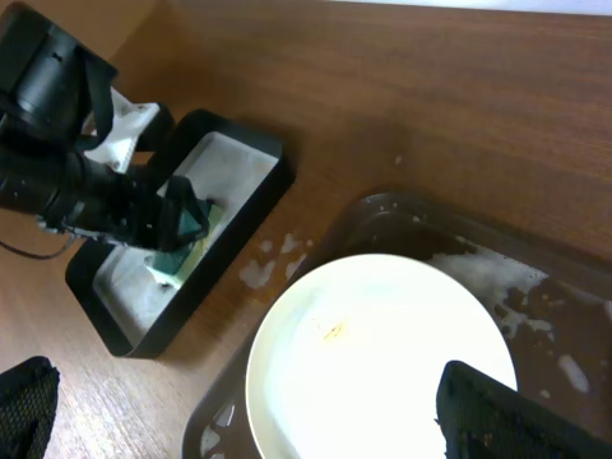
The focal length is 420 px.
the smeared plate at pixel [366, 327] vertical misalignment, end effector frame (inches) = 5.2 down
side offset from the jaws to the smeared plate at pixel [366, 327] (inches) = 3.7 to the right
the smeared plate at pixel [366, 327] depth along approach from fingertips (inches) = 7.5
